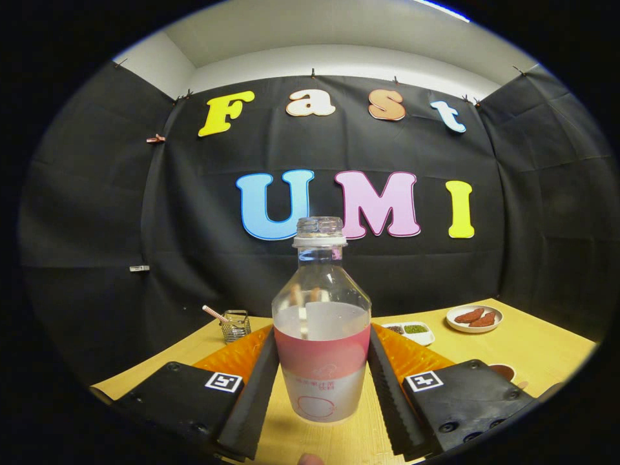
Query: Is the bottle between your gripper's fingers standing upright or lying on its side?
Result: The bottle is standing upright.
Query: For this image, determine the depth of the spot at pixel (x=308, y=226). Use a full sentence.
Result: The distance between the camera and the spot at pixel (x=308, y=226) comes out to 12.0 cm.
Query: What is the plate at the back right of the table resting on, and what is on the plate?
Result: On the wooden table, with brown food pieces on it
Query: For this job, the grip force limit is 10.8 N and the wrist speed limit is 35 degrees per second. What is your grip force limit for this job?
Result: Your grip force limit is 10.8 N.
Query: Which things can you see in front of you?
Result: Bottle, table, plate of food, wire basket, black curtain, colourful letters
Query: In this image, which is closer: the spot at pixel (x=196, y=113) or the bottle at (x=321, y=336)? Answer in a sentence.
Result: Of the spot at pixel (x=196, y=113) and the bottle at (x=321, y=336), nearest the camera position is the bottle at (x=321, y=336).
